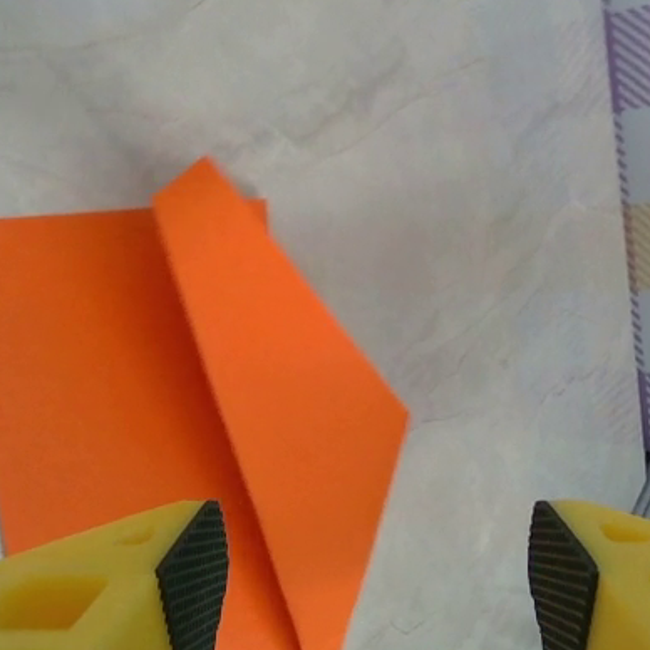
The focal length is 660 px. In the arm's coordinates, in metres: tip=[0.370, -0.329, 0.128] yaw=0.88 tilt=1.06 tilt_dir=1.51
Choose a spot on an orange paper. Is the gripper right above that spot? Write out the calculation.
Orange paper: at (91, 309)
Where the gripper would land: (7, 461)
Error right in the picture: about 0.019 m
Error up in the picture: about 0.037 m
Picture right, in the arm's axes = (cos(yaw), sin(yaw)) = (cos(0.88), sin(0.88)) = (0.637, 0.771)
Picture up, in the arm's axes = (-sin(yaw), cos(yaw)) = (-0.771, 0.637)
Move = error right * picture right + error up * picture up = 0.019 * (0.637, 0.771) + 0.037 * (-0.771, 0.637) = (-0.016, 0.038) m
Target = tip + move = (0.370, -0.329) + (-0.016, 0.038) = (0.354, -0.291) m
Distance to move = sqrt((-0.016)^2 + 0.038^2) = 0.041 m
Lined up (within 0.02 m)? 0.041 >= 0.02, so no
